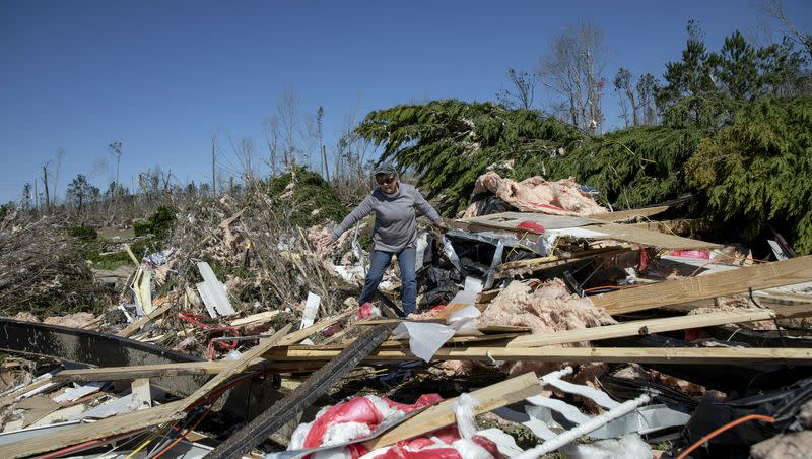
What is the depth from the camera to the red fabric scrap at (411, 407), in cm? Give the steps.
Edges: (391, 406), (441, 397)
True size across the view ≈ 29.8 cm
Size in pixels = √((441 - 391)² + (406 - 397)²) = 51 px
Focal length ≈ 510 px
Distance from the camera = focal length · true size / size in pixels = 510 · 29.8 / 51 = 298.0 cm
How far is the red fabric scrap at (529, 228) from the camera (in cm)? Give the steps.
Edges: (518, 224), (545, 230)
True size across the view ≈ 28.9 cm
Size in pixels = √((545 - 518)² + (230 - 224)²) = 28 px
Distance from the camera = focal length · true size / size in pixels = 510 · 28.9 / 28 = 526.4 cm
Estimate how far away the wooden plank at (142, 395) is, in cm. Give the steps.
Edges: (140, 378), (140, 409)
True size across the view ≈ 21.9 cm
Size in pixels = 409 - 378 = 31 px
Distance from the camera = focal length · true size / size in pixels = 510 · 21.9 / 31 = 360.3 cm
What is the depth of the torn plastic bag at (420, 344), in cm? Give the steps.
Edges: (401, 322), (436, 353)
True size across the view ≈ 28.4 cm
Size in pixels = √((436 - 401)² + (353 - 322)²) = 47 px
Distance from the camera = focal length · true size / size in pixels = 510 · 28.4 / 47 = 308.2 cm
